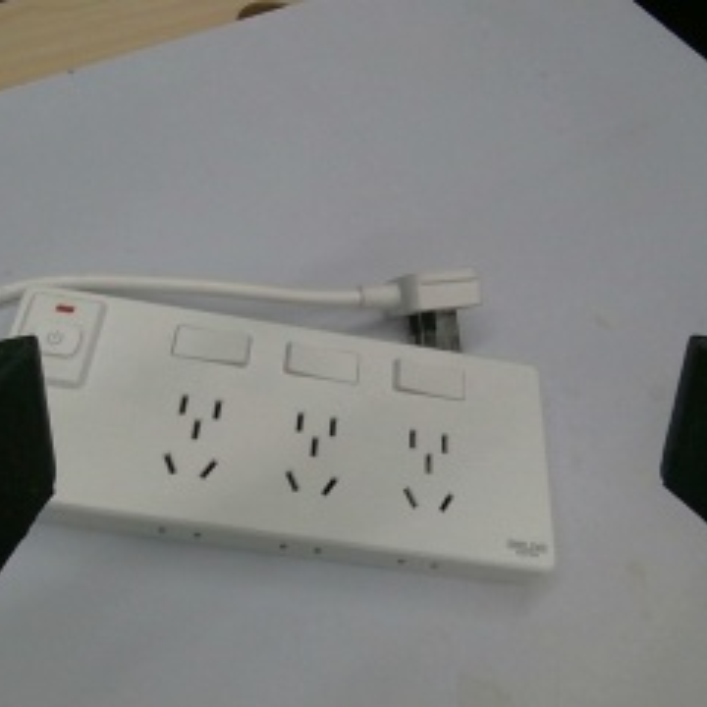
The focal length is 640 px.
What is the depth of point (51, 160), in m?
0.314
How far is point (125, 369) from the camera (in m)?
0.239
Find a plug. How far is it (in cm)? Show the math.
Pixel: (437, 293)
Endpoints: (396, 309), (466, 309)
Size in the image = 466 − 396 = 70 px
Real size ≈ 3.1 cm
Depth = focal length × real size ÷ size in the image = 640 × 3.1 ÷ 70 = 28.3 cm
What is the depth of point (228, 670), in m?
0.213
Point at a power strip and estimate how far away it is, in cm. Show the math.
Pixel: (257, 434)
Endpoints: (267, 549), (300, 330)
Size in the image = √((300 − 267)² + (549 − 330)²) = 221 px
Real size ≈ 8.4 cm
Depth = focal length × real size ÷ size in the image = 640 × 8.4 ÷ 221 = 24.3 cm
